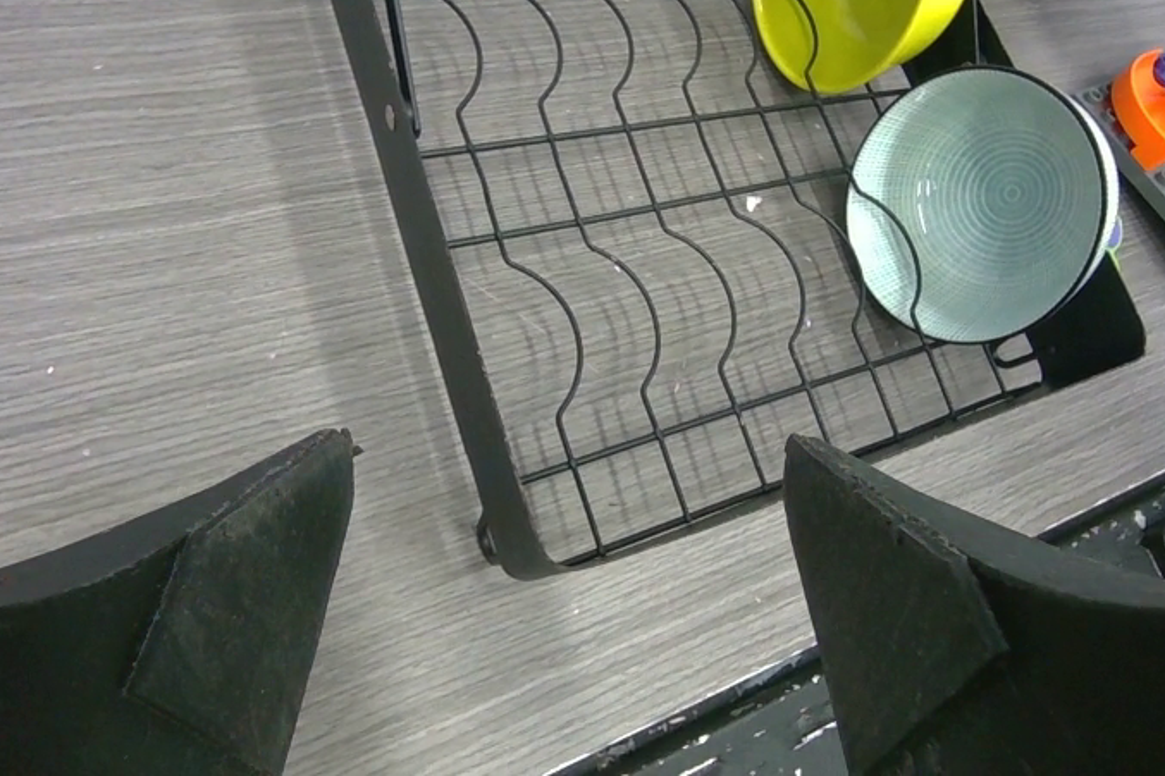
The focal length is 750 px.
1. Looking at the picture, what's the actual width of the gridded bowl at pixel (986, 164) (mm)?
Approximately 110mm.
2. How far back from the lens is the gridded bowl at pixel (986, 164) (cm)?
I'd estimate 31.4cm.
